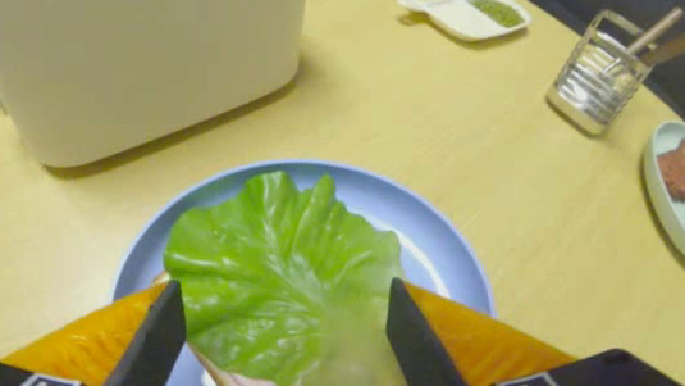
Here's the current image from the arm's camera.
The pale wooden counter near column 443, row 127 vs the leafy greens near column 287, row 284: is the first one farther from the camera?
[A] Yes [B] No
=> A
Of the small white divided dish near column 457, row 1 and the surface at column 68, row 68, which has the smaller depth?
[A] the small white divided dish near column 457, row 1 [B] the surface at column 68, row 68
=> B
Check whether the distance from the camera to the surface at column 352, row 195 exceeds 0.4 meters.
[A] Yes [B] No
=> B
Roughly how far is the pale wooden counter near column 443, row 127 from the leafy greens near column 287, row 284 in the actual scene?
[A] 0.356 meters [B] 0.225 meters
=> B
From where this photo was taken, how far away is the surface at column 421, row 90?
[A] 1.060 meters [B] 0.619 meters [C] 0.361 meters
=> C
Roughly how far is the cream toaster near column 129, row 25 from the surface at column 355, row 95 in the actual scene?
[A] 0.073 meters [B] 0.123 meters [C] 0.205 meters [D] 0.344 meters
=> C
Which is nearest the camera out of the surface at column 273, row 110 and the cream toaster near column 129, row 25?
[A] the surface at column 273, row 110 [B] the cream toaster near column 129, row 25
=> B
